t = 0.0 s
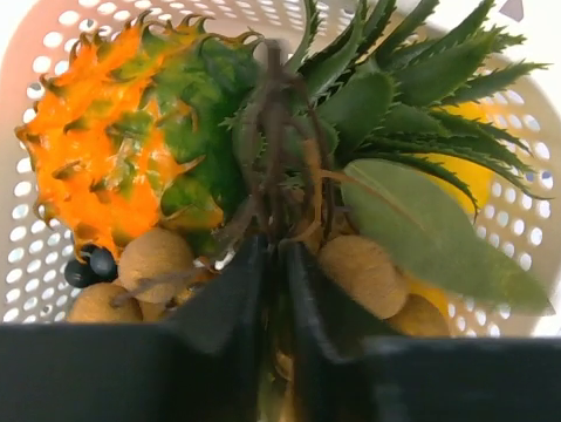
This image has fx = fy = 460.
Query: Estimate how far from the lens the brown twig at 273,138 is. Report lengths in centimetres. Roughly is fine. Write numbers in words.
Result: Fourteen centimetres.
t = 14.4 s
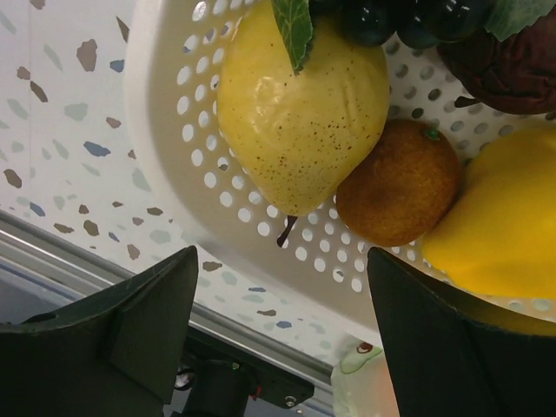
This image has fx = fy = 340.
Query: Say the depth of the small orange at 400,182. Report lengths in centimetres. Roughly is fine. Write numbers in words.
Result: Fifteen centimetres.
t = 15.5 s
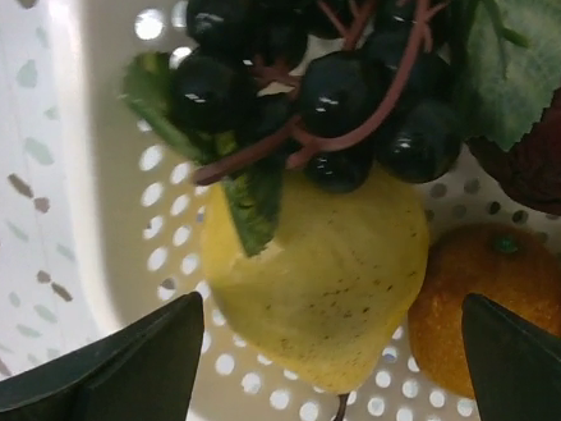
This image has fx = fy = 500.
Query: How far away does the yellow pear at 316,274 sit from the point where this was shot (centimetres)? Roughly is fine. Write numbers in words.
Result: Thirteen centimetres.
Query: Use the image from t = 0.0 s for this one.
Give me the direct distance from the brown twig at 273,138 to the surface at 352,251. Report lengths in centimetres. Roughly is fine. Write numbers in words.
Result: Four centimetres.
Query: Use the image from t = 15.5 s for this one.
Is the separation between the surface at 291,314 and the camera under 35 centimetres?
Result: Yes.
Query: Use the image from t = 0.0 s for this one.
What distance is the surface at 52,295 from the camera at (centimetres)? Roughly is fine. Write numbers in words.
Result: Twenty-six centimetres.
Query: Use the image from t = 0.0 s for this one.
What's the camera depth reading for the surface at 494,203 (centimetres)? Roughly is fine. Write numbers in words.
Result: Twenty-one centimetres.
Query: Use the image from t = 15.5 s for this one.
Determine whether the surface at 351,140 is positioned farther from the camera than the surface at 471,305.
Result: No.
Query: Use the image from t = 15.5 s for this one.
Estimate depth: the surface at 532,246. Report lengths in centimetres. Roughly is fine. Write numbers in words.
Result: Sixteen centimetres.
